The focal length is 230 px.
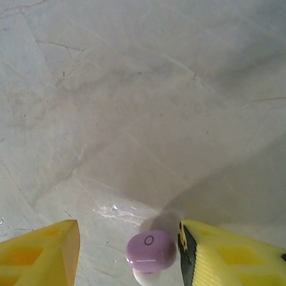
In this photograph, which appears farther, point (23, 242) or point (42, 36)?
point (42, 36)

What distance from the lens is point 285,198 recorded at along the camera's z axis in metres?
0.084

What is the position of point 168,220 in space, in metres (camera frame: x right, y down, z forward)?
(0.011, 0.033, 0.101)

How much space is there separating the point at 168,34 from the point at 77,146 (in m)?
0.062

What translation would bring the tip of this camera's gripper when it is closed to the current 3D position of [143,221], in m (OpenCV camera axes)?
(0.006, 0.000, 0.013)

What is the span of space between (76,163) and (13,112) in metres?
0.046

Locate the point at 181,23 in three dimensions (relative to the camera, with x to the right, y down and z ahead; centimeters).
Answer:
(1.4, -4.2, 8.4)

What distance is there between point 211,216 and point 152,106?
49mm

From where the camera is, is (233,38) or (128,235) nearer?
(233,38)

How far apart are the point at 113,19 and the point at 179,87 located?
3.8 cm

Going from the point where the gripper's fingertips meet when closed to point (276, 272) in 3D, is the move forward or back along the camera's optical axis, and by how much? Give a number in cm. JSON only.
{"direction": "back", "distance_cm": 3.4}

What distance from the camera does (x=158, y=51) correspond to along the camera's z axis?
8.8 cm

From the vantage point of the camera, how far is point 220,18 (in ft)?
0.261

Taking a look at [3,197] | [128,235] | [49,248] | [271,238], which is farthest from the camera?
[3,197]

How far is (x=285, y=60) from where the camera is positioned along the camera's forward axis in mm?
76

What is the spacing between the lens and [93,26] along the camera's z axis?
95 millimetres

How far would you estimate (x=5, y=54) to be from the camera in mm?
114

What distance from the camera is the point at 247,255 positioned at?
7.1cm

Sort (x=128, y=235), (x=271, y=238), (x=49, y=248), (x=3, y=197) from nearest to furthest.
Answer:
(x=49, y=248)
(x=271, y=238)
(x=128, y=235)
(x=3, y=197)

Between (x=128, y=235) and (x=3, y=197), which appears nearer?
(x=128, y=235)

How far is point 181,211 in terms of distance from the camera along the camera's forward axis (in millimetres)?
98

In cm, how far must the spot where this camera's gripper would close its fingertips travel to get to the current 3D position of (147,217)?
1.4

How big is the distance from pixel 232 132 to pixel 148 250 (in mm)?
56

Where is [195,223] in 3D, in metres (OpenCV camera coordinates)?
(0.019, 0.029, 0.085)

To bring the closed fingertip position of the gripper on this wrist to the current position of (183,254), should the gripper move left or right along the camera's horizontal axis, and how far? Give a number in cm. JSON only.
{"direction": "right", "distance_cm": 2.1}

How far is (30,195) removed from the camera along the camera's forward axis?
128 millimetres

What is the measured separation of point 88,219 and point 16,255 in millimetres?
50
